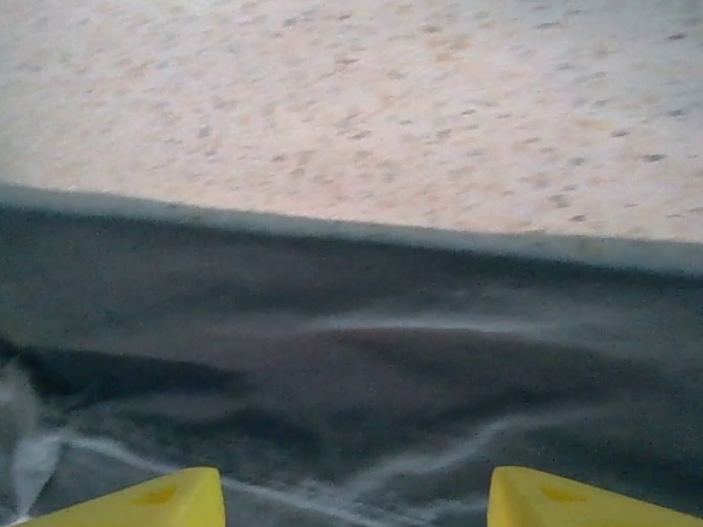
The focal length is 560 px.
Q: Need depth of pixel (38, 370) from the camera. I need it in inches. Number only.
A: 12
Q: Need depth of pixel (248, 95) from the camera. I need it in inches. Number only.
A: 9
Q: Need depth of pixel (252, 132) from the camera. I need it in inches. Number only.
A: 9
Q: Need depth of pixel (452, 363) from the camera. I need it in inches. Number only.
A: 8
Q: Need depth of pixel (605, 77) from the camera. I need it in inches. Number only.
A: 6
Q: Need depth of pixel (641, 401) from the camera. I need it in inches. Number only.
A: 7
